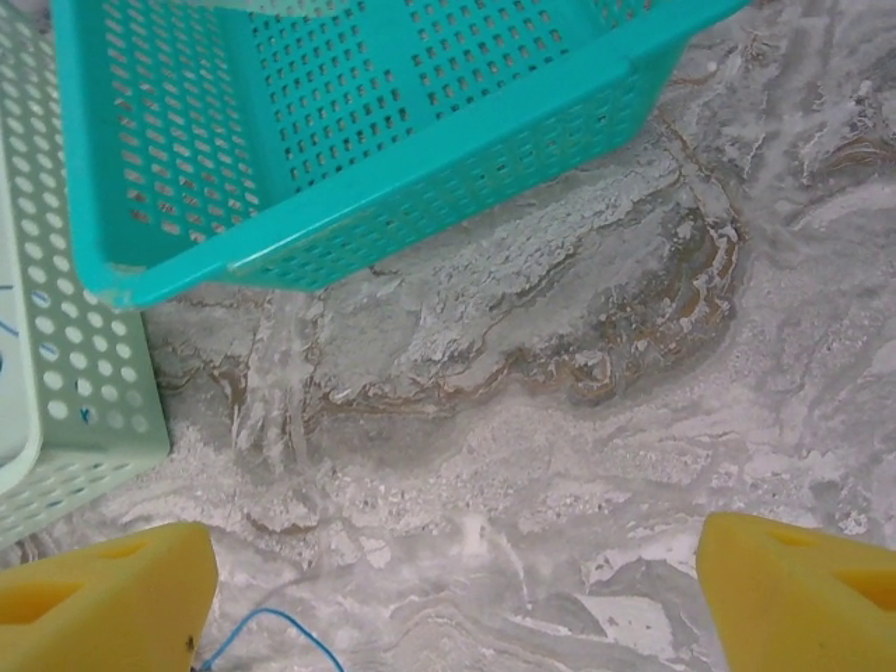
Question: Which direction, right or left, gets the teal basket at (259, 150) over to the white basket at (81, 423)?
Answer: left

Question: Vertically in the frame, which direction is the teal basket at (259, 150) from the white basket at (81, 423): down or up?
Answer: up

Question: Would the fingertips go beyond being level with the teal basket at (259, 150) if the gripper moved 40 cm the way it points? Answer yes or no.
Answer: yes

